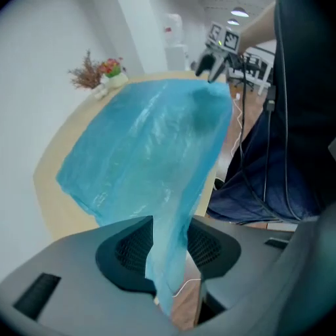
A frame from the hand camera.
<question>Camera-to-point at (204, 238) range, in cm?</question>
<answer>Around 6.3 cm.</answer>
<question>Camera-to-point at (147, 135) range, in cm?</question>
<answer>About 25.7 cm from the camera.</answer>
<question>Please report how much more distance separates the camera from the point at (173, 187) than from the point at (129, 228). Answer in cm.</question>
<answer>The point at (173, 187) is 11.9 cm farther back.</answer>
<question>What's the depth to the point at (112, 163), in cm?</question>
<answer>Roughly 23.8 cm.</answer>
<question>how about the point at (79, 136), is it farther than 80 cm from the camera</question>
<answer>nope</answer>
<question>From the point at (204, 238), how far is the point at (147, 135), in cm?</question>
<answer>That's roughly 25.6 cm.</answer>
<question>What's the z-distance of the point at (221, 110) from the camera, in cm?</question>
<answer>25.5 cm, roughly.</answer>
